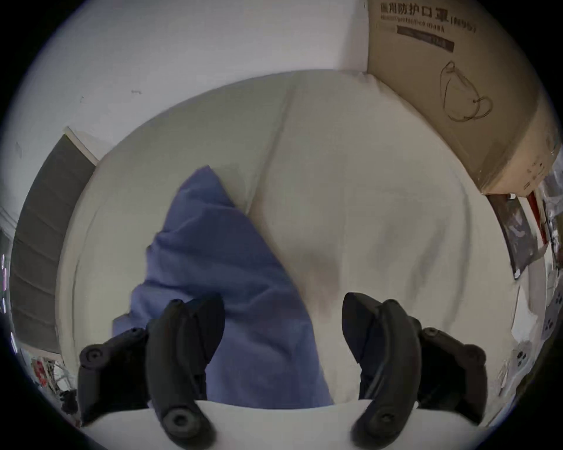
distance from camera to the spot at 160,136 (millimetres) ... 336
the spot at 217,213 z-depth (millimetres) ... 202
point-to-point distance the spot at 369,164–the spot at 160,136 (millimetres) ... 499
